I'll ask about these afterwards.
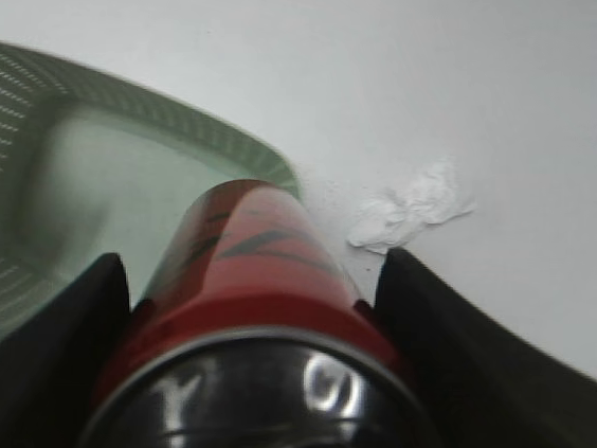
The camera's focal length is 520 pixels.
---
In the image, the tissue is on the right.
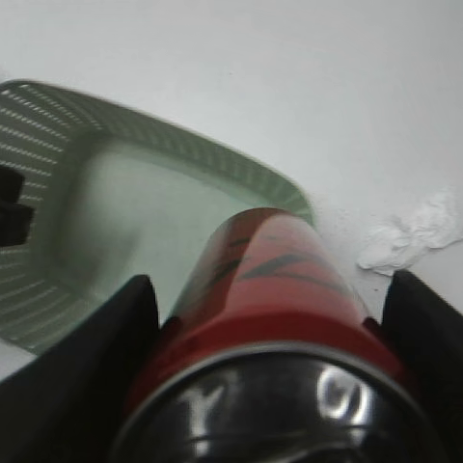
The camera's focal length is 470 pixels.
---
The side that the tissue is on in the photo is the right.
